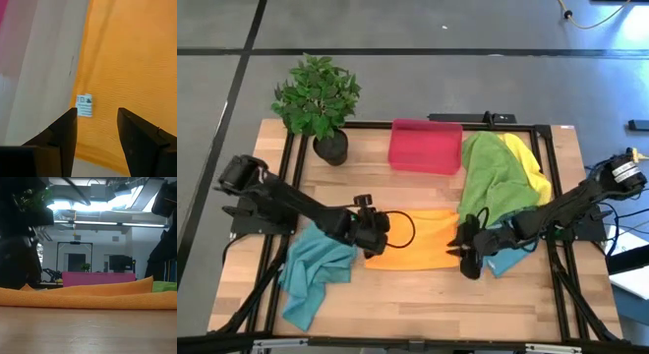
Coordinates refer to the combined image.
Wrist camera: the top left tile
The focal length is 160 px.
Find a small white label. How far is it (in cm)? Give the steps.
Location: (84, 106)
Opposite edges: (83, 116), (84, 94)
Apparent span = √((84 − 83)² + (116 − 94)²) = 22 px
Actual span ≈ 2.2 cm
Depth = focal length × actual span ÷ apparent span = 160 × 2.2 ÷ 22 = 16.0 cm
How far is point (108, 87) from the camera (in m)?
0.16
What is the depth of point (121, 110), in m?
0.10
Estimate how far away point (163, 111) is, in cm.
13.3
